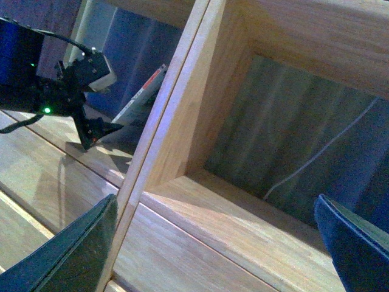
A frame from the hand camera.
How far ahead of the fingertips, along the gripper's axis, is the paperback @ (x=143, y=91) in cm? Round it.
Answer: 36 centimetres
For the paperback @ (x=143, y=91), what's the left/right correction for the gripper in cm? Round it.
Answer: left: 10 centimetres
